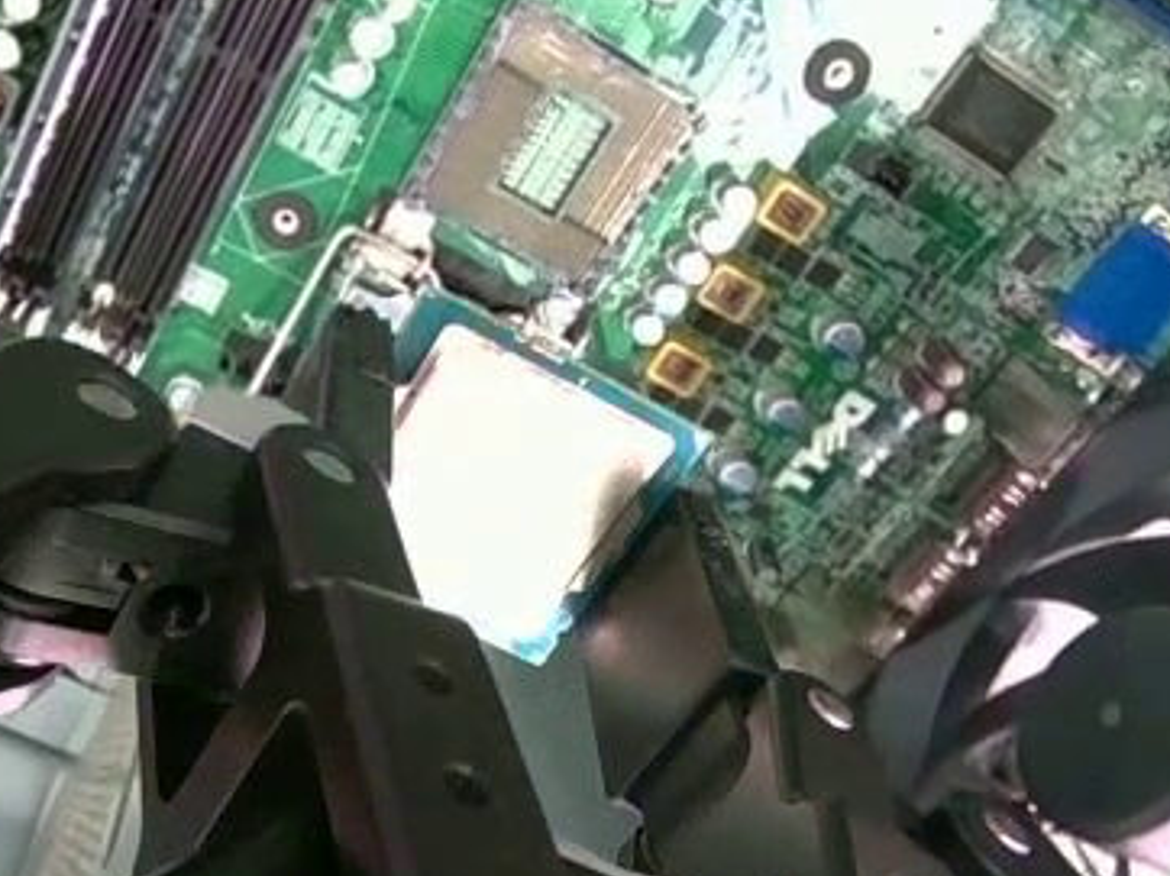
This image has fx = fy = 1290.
- the empty socket width (mm): 40
- front-most of the empty socket, the cpu: cpu
